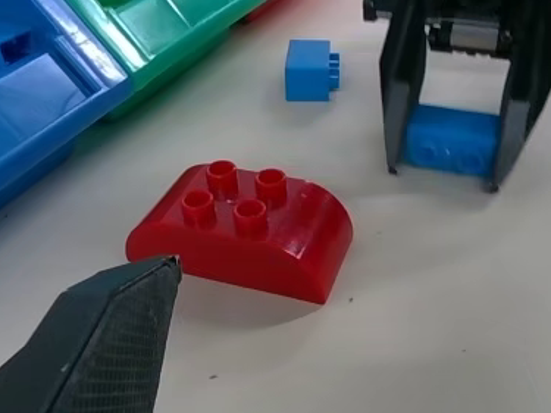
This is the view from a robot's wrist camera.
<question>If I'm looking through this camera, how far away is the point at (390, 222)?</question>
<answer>I'd say 7.2 in.</answer>
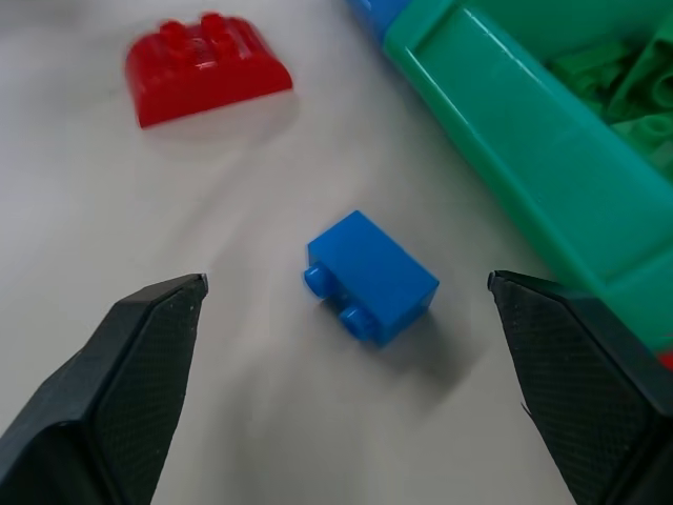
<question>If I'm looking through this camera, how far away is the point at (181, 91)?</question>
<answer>I'd say 6.2 in.</answer>
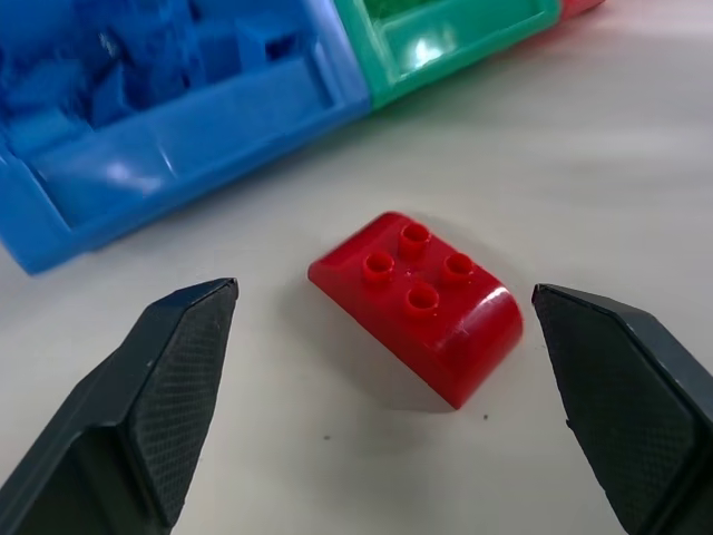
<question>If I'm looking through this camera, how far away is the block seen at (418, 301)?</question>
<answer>I'd say 5.0 in.</answer>
